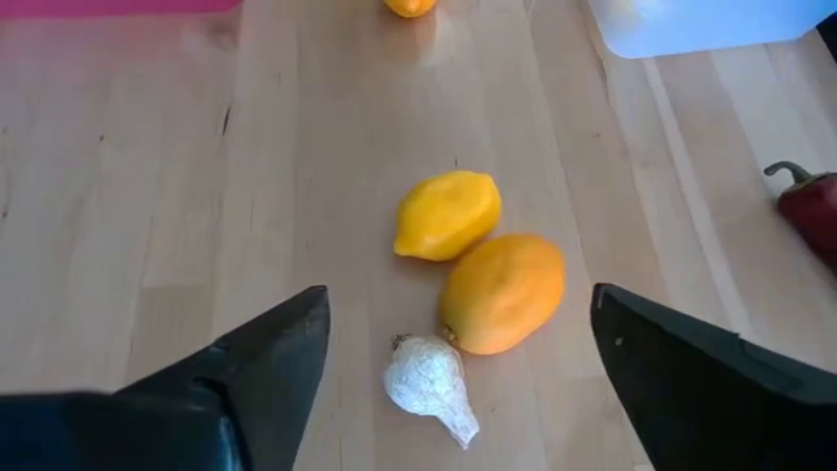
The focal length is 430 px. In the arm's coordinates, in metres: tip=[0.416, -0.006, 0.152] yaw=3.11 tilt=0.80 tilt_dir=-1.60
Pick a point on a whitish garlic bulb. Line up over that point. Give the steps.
Whitish garlic bulb: pixel (425, 373)
Spot straight below the gripper: (437, 368)
Offset right in the image: about -0.006 m
Offset up in the image: about -0.002 m
Image right, in the arm's axes = (cos(yaw), sin(yaw)) = (cos(3.11), sin(3.11)) = (-1.000, 0.032)
Image up, in the arm's axes = (-sin(yaw), cos(yaw)) = (-0.032, -1.000)
Move = offset right * image right + offset up * image up = -0.006 * (-1.000, 0.032) + (-0.002) * (-0.032, -1.000) = (0.006, 0.002) m
New position = tip + move = (0.416, -0.006) + (0.006, 0.002) = (0.422, -0.004) m
Distance to move = sqrt(0.006^2 + 0.002^2) = 0.006 m
Lined up before the move (within 0.02 m)? 0.006 < 0.02, so yes
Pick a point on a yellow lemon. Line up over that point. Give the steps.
Yellow lemon: pixel (451, 207)
Spot straight below the gripper: (437, 368)
Offset right in the image: about 0.008 m
Offset up in the image: about 0.085 m
Image right, in the arm's axes = (cos(yaw), sin(yaw)) = (cos(3.11), sin(3.11)) = (-1.000, 0.032)
Image up, in the arm's axes = (-sin(yaw), cos(yaw)) = (-0.032, -1.000)
Move = offset right * image right + offset up * image up = 0.008 * (-1.000, 0.032) + 0.085 * (-0.032, -1.000) = (-0.011, -0.085) m
New position = tip + move = (0.416, -0.006) + (-0.011, -0.085) = (0.405, -0.091) m
Distance to move = sqrt((-0.011)^2 + (-0.085)^2) = 0.086 m
Lined up before the move (within 0.02 m)? 0.086 >= 0.02, so no
